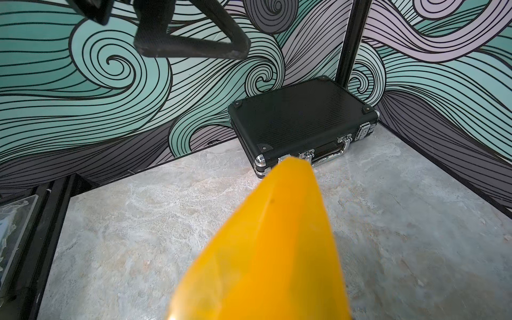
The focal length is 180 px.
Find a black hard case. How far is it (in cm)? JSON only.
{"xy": [294, 119], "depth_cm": 39.8}
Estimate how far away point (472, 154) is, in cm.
34.3
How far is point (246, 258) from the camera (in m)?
0.068
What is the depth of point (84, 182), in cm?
41.2
